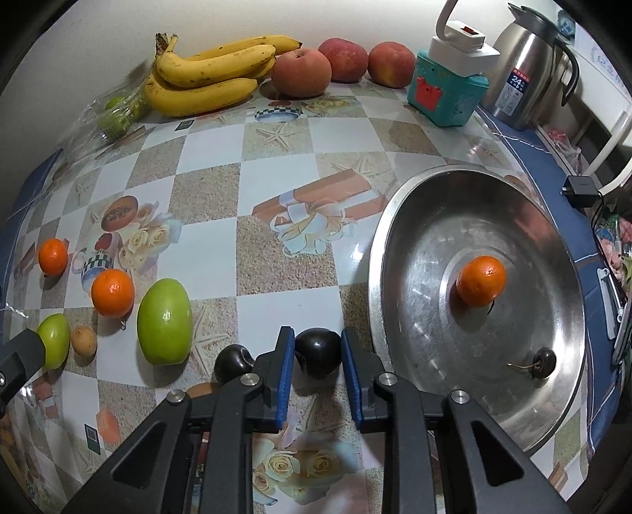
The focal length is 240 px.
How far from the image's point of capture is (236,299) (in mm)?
149

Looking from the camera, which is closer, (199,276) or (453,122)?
(199,276)

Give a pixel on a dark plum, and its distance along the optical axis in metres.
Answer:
(318, 353), 0.118 metres

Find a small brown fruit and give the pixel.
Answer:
(83, 340)

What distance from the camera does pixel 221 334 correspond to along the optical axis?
0.463 feet

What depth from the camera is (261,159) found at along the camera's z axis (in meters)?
0.193

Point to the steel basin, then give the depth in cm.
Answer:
[399, 253], 14.6 cm

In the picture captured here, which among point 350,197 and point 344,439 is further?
point 350,197

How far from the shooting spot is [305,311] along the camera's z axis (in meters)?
0.148

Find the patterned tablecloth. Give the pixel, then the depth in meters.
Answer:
[253,253], 0.161 meters

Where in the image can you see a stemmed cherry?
[544, 360]

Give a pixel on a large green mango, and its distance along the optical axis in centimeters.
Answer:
(164,326), 11.1 centimeters

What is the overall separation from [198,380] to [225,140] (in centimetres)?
21.2

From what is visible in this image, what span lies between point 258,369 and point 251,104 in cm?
28.4

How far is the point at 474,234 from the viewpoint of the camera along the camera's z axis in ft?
0.566

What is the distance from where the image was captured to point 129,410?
11.4 centimetres

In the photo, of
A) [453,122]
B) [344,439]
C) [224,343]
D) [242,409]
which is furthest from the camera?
[453,122]

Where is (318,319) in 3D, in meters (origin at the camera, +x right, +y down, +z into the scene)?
(0.002, 0.029, 0.147)

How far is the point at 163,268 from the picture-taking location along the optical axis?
15.6 centimetres

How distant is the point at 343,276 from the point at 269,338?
0.061 meters

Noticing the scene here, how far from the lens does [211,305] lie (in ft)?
0.484

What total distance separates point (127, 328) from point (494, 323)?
0.909 feet

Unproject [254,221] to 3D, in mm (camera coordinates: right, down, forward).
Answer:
(-44, -36, 170)
